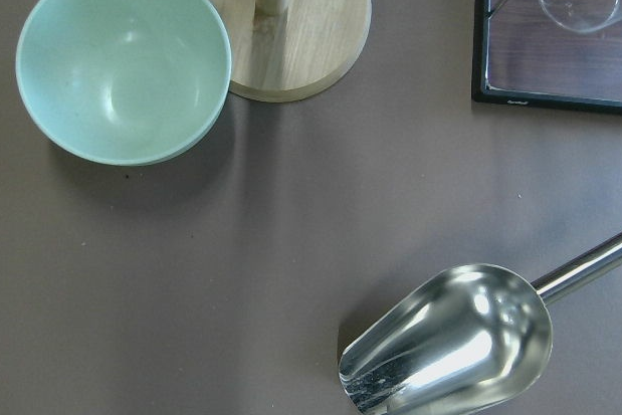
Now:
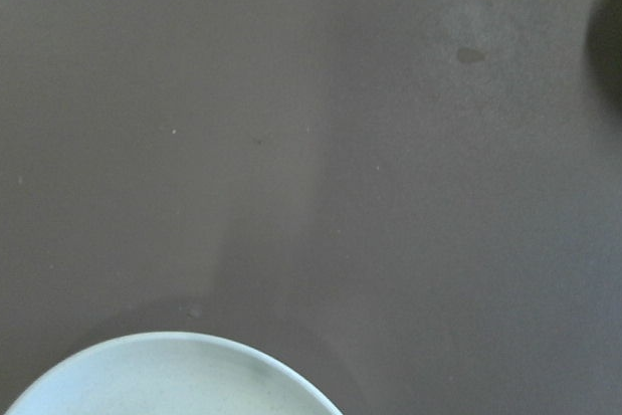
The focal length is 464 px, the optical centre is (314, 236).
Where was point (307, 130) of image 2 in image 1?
out of view
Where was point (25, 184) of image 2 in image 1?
out of view
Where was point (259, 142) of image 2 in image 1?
out of view
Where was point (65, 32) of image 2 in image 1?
out of view
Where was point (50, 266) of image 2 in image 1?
out of view
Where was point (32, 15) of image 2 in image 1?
out of view
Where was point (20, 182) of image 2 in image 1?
out of view
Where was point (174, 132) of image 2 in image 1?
out of view
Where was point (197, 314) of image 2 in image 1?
out of view
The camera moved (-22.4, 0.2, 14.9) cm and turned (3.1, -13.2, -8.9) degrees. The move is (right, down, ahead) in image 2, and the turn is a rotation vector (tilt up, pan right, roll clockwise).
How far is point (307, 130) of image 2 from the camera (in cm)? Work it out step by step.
Match in image 1: out of view, so can't triangulate
Depth ≈ 25.7 cm
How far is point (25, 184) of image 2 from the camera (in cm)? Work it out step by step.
Match in image 1: out of view, so can't triangulate
Depth ≈ 27.6 cm
